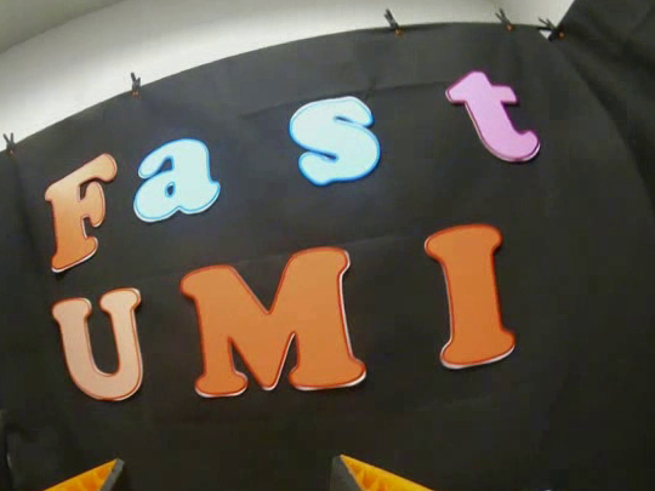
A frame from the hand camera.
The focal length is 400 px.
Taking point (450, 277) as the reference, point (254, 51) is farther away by 0.272 m.
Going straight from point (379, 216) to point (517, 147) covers 0.438 m.
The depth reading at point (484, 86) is 0.976 m.
